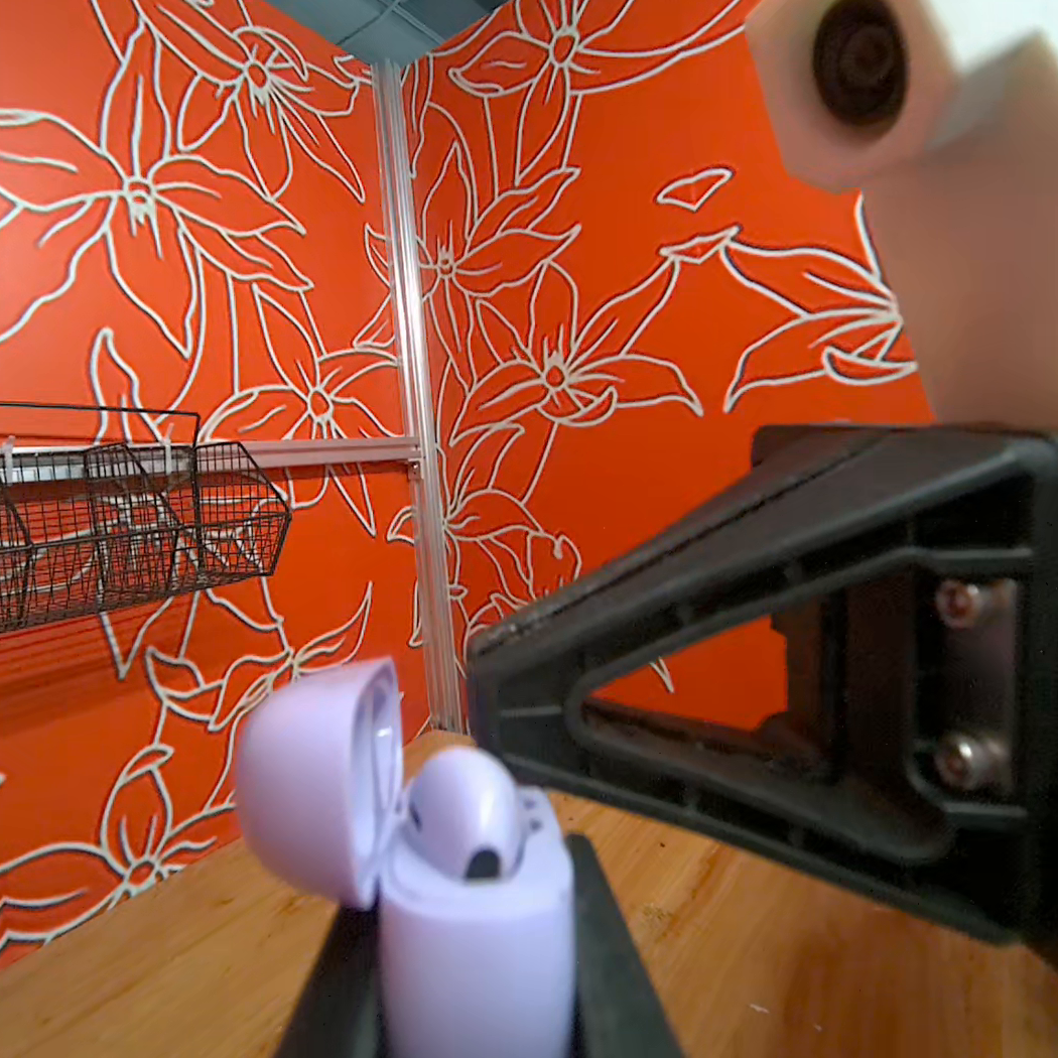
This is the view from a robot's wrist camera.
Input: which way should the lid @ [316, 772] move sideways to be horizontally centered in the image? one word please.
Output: right
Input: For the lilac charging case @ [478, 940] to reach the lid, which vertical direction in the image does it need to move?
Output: up
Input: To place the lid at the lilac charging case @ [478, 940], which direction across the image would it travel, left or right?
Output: right
